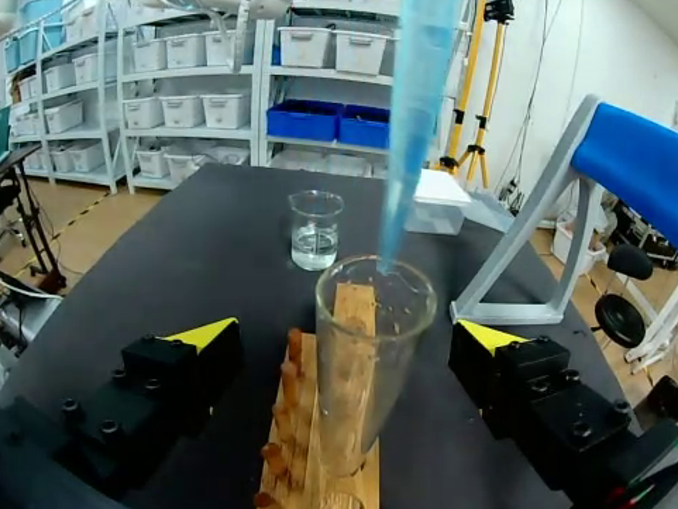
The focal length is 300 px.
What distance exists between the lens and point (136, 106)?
5.042 feet

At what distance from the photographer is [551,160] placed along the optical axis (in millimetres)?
209

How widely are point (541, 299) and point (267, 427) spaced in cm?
38.4

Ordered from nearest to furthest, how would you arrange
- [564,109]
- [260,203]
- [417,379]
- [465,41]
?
[417,379] → [260,203] → [465,41] → [564,109]

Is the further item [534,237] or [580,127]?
[534,237]

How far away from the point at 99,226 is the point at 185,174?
0.772 meters

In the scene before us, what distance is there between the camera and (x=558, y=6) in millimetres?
1244

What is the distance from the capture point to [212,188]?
1.753ft

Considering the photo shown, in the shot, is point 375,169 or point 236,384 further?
point 375,169

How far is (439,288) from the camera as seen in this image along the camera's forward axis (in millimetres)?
365

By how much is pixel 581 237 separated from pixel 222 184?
598mm

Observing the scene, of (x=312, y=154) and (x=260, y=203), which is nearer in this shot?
(x=260, y=203)

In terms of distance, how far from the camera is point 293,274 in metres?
0.365

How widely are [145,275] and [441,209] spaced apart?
0.437 m

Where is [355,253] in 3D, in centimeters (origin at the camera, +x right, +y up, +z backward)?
(2.3, 0.2, -41.1)

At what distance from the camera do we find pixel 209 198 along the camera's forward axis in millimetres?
498

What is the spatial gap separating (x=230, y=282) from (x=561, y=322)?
43.0 cm

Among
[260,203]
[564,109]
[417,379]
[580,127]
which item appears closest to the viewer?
[580,127]

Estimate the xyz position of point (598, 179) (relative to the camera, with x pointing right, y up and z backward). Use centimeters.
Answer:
(20.1, 5.1, -16.0)

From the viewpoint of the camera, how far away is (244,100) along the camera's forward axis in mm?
1639

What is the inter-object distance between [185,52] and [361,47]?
1.146 metres

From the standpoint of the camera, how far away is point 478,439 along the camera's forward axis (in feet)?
0.660

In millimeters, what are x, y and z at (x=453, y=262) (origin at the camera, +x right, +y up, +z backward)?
(165, -15, -410)
